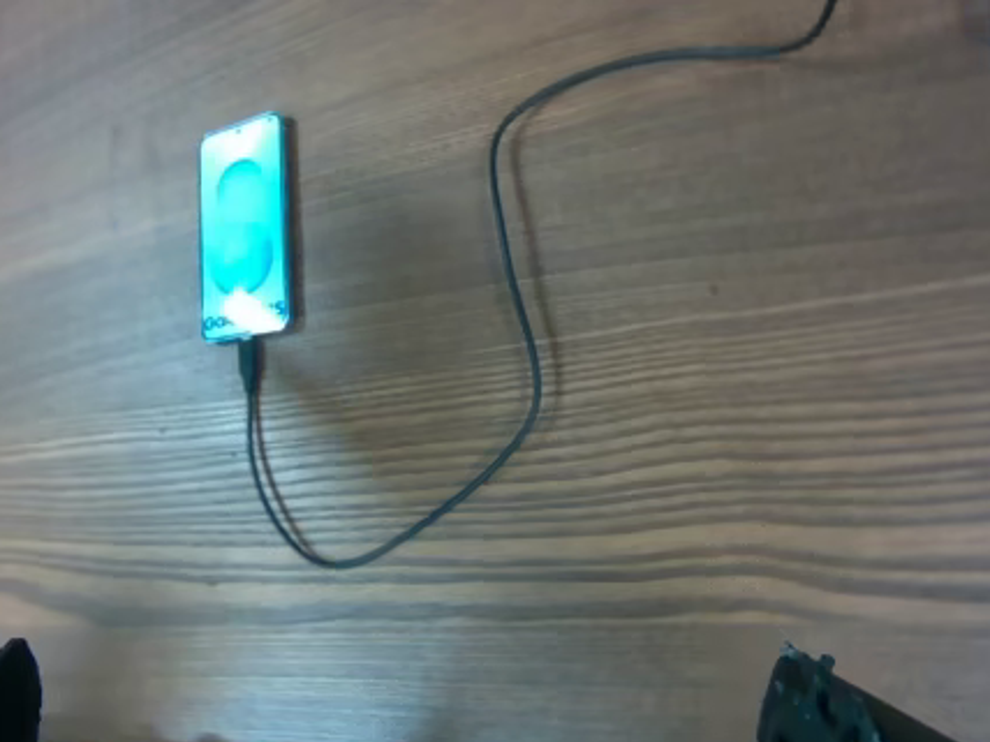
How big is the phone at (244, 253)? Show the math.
Physical size ≈ 14.6 cm
Endpoints: (241, 124), (247, 336)
Size in the image = sqrt((247 - 241)^2 + (336 - 124)^2) = 212 px
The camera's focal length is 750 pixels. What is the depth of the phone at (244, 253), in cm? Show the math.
Distance from the camera = focal length * physical size / size in the image = 750 * 14.6 / 212 = 51.7 cm
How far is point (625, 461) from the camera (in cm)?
38.2
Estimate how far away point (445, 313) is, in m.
0.43
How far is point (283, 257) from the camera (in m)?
0.48
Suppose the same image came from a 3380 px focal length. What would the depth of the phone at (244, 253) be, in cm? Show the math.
Distance from the camera = focal length * physical size / size in the image = 3380 * 14.6 / 212 = 232.8 cm
